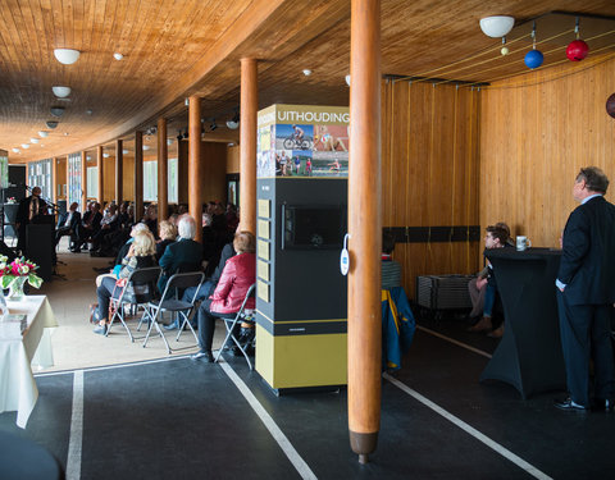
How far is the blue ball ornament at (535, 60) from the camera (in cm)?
593.4
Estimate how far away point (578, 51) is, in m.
5.656
